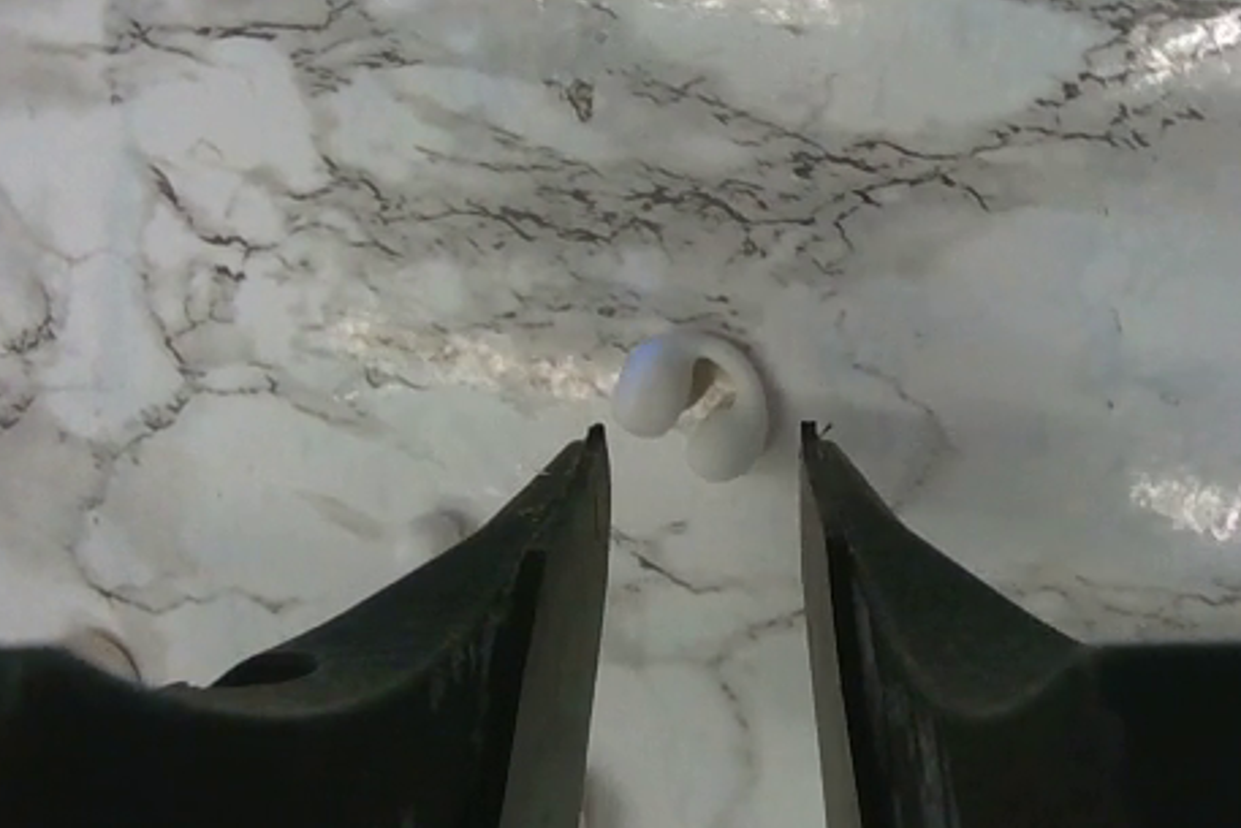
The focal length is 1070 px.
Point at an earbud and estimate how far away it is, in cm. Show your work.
Position in the image: (658, 384)
Edges: (630, 355), (768, 442)
Size in the image = √((768 - 630)² + (442 - 355)²) = 163 px
True size ≈ 2.9 cm
Distance from the camera = focal length · true size / size in the image = 1070 · 2.9 / 163 = 19.0 cm
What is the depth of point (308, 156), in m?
0.204
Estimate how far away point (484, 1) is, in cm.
18.9
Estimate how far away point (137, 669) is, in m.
0.241
